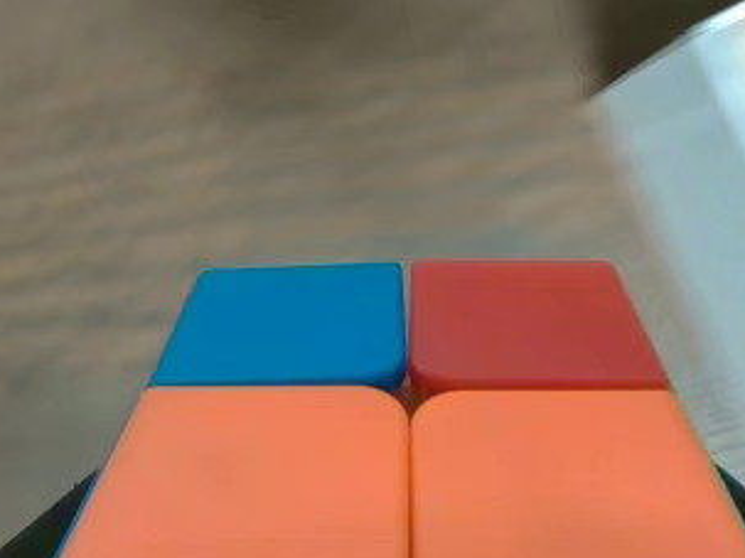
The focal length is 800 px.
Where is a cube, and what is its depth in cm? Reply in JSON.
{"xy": [242, 524], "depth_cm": 6.0}
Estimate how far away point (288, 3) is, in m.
0.273
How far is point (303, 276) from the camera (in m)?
0.092
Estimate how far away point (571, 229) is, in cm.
26.9
